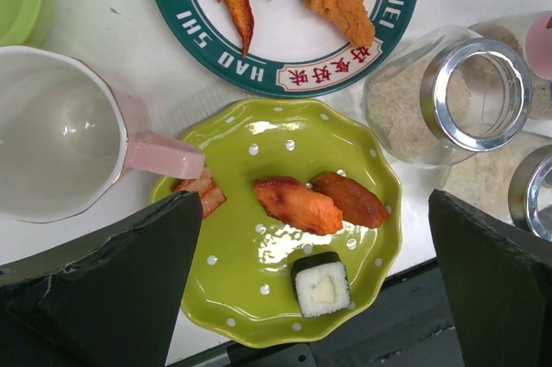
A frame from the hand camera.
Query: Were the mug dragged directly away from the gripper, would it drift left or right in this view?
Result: Left.
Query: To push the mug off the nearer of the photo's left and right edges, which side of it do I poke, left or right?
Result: Right.
